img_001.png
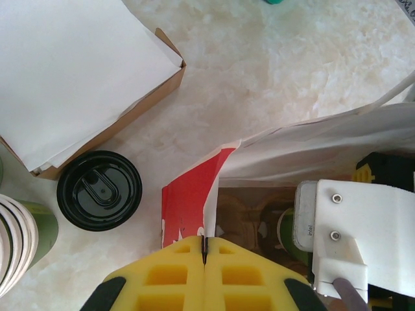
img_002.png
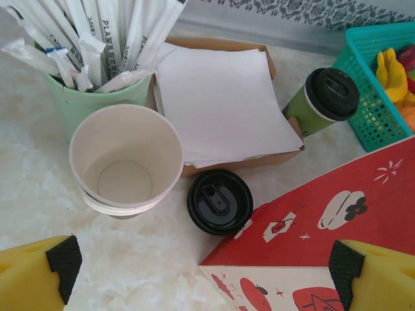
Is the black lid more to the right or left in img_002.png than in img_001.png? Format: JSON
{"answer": "right"}
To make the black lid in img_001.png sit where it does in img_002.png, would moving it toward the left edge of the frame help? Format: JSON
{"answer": "no"}
